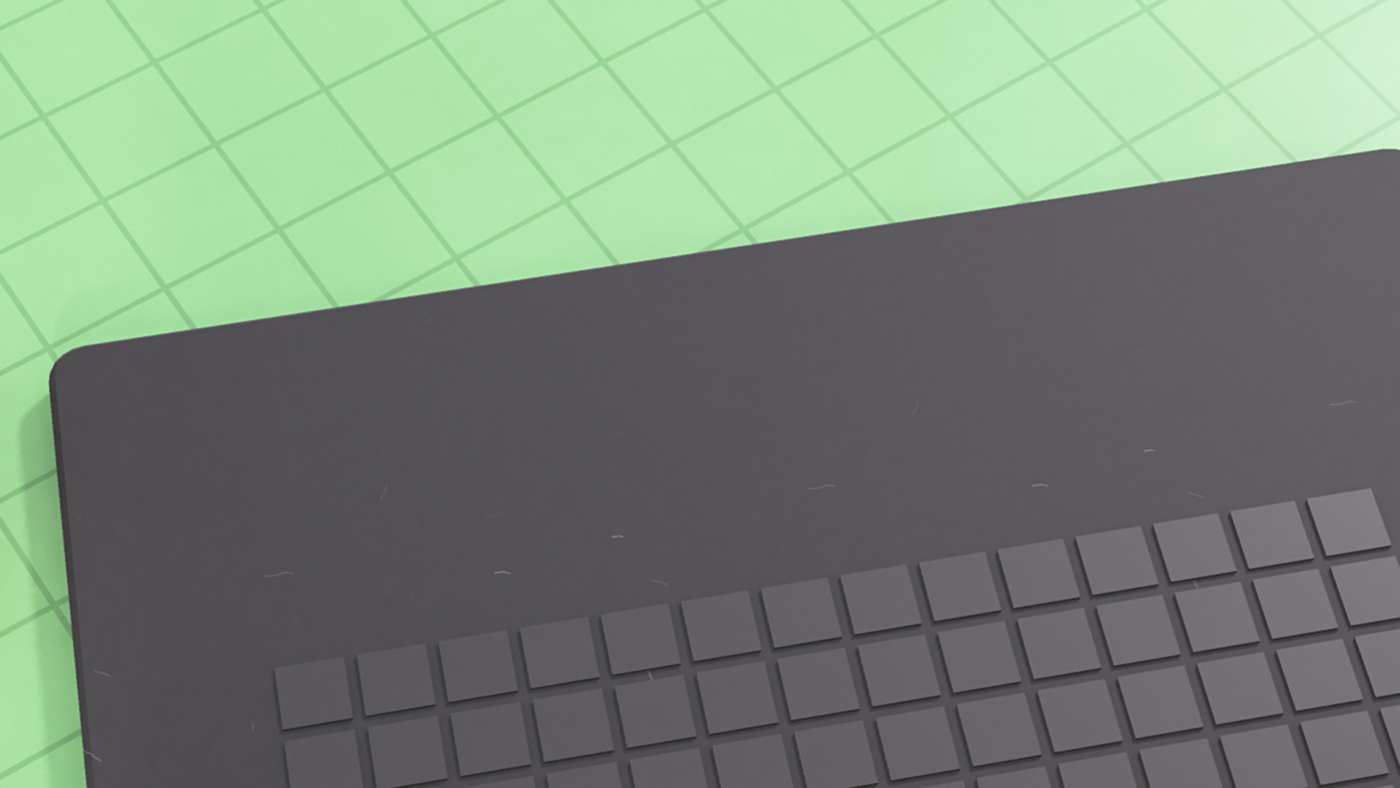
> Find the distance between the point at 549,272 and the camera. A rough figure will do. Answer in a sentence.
The camera is 79 centimeters from the point at 549,272.
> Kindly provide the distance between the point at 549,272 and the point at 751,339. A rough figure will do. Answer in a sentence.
I get 6 centimeters.
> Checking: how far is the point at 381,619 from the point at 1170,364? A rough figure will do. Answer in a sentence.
The distance is about 20 centimeters.
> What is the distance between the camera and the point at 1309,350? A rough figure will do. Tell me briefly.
Somewhere near 76 centimeters.
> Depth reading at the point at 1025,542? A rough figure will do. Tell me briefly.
Approximately 73 centimeters.
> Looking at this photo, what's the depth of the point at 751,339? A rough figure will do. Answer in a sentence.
It's roughly 77 centimeters from the lens.
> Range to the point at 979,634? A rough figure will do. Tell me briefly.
About 72 centimeters.
